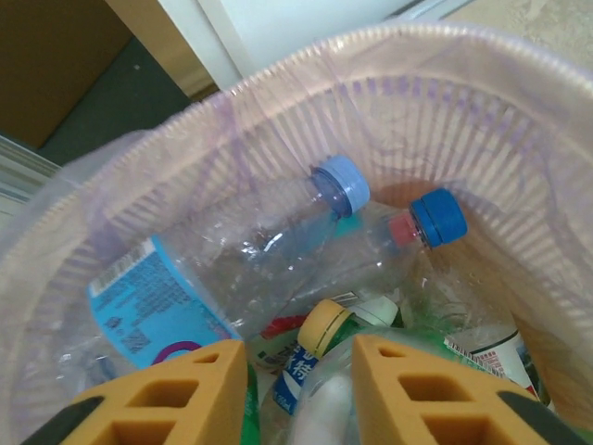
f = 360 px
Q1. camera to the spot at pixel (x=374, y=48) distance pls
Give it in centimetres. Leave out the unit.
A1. 13.6

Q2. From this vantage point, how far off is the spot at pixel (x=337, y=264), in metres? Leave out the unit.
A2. 0.203

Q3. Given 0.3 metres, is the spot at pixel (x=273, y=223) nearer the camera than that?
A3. Yes.

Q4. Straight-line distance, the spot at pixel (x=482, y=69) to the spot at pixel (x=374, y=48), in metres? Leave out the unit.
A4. 0.039

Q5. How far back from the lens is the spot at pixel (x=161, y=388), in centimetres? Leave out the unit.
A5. 7.1

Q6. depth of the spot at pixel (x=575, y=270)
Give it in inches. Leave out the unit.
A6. 5.6

